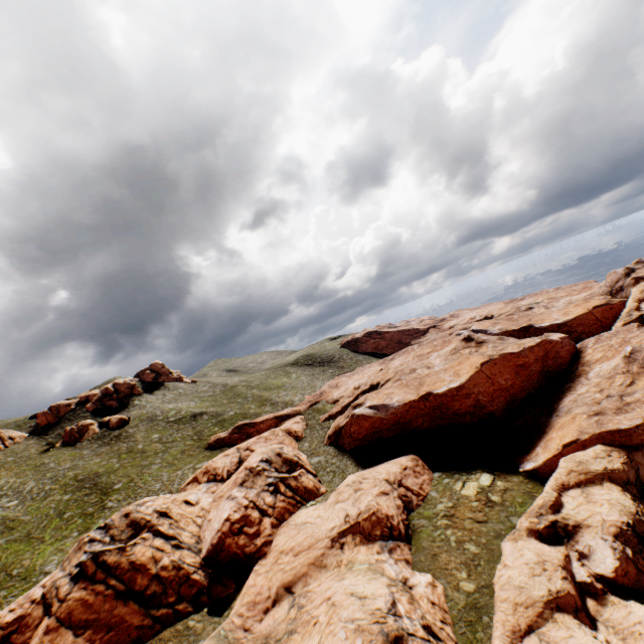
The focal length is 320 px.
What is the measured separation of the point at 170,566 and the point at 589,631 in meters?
32.4

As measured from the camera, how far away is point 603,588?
903 inches

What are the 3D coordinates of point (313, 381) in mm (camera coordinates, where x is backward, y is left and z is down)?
(-78500, 2085, 14596)

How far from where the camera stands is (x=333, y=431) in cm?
5062

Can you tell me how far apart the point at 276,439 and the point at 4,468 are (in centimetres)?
4887

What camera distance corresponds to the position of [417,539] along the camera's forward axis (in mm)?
30453

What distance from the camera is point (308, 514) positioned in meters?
33.8

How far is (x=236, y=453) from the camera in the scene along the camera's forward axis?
48.7 m

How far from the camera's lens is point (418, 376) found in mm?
55031

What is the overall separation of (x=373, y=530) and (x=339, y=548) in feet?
11.5

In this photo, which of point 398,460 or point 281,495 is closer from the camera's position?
point 281,495

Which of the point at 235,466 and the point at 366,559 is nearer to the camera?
the point at 366,559

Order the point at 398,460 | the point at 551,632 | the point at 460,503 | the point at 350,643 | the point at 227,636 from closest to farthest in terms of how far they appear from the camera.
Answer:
the point at 350,643 → the point at 551,632 → the point at 227,636 → the point at 460,503 → the point at 398,460

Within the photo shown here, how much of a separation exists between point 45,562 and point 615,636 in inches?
2052

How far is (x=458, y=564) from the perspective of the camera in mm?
27516

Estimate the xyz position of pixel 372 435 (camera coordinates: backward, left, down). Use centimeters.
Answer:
(-4825, -761, 1696)

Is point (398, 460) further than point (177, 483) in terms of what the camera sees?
No

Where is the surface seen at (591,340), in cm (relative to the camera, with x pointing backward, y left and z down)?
(-5119, -4279, 296)

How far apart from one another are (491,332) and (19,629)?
77.1m

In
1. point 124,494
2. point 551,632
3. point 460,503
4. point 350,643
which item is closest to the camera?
point 350,643

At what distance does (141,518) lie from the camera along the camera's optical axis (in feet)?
108

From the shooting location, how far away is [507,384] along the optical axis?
152 feet

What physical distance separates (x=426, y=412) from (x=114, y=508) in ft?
148
